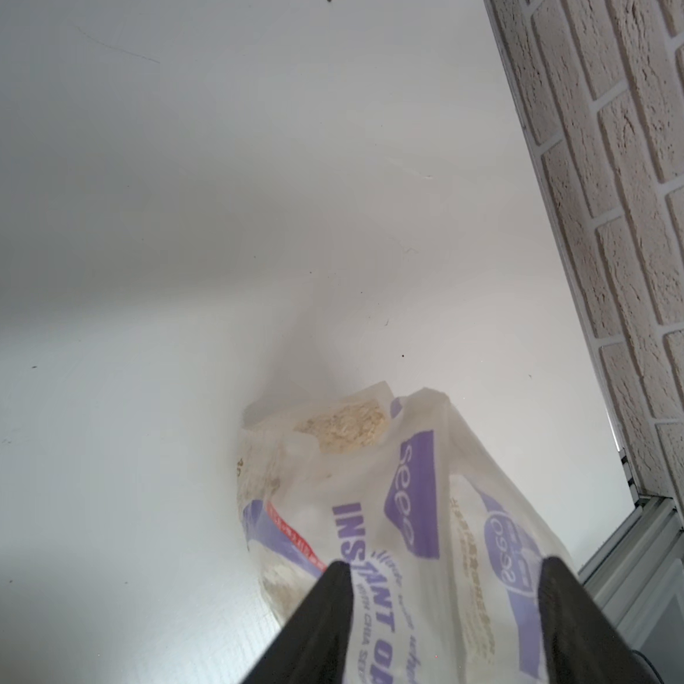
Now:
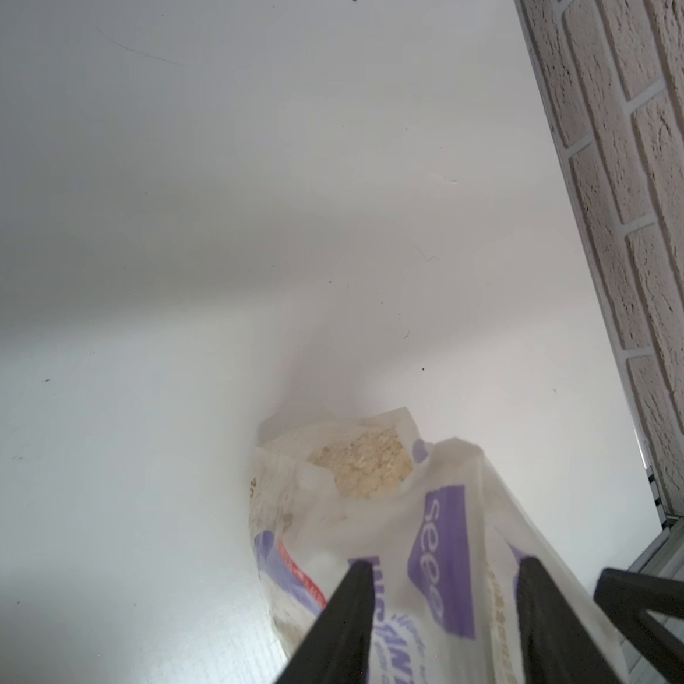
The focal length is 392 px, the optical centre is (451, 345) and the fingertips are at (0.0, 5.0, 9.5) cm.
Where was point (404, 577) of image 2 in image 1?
[381, 516]
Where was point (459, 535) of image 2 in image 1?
[428, 472]
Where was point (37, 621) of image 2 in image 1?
[30, 599]
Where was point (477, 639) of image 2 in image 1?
[441, 558]
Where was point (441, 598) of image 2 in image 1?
[412, 527]
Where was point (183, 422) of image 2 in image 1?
[169, 406]
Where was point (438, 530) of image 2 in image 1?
[410, 470]
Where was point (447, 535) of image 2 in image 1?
[418, 474]
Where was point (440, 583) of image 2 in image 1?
[411, 515]
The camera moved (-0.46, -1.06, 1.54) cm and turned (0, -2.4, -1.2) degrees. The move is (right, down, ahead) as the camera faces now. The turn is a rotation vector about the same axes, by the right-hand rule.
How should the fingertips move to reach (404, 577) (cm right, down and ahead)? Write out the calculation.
Same point in image 1: (381, 516)
Lens distortion: small
Corrected for the turn = (381, 516) rotated by (0, 2.4, 1.2) degrees = (394, 514)
Parallax in y = 514 − 577 = -63 px
Pixels from centre = 514 − 345 = 169 px
Depth = (focal length × move down − pixels from centre × move ahead) / parallax = (392 × (-1.06) − 169 × 1.54) / (-63) = (-415.52 − 260.26) / (-63) = -675.78 / (-63) = 10.7 cm
Right of the camera ≈ -1.3 cm
Down from the camera ≈ 5.9 cm
Offset = (right, down, depth) − fingertips = (-1.3, 5.9, 10.7) − (0.0, 5.0, 9.5) = (-1.3, 0.9, 1.2) cm
Is that point where the fingertips would close? maybe
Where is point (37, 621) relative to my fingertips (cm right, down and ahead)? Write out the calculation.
Same point in image 1: (30, 599)
Lens distortion: small
Corrected for the turn = (30, 599) rotated by (0, 2.4, 1.2) degrees = (59, 580)
Parallax in y = 580 − 621 = -41 px
Pixels from centre = 580 − 345 = 235 px
Depth = (focal length × move down − pixels from centre × move ahead) / parallax = (392 × (-1.06) − 235 × 1.54) / (-41) = (-415.52 − 361.9) / (-41) = -777.42 / (-41) = 19.0 cm
Right of the camera ≈ -20.2 cm
Down from the camera ≈ 12.6 cm
Offset = (right, down, depth) − fingertips = (-20.2, 12.6, 19.0) − (0.0, 5.0, 9.5) = (-20.2, 7.6, 9.5) cm
Is that point where the fingertips would close? no
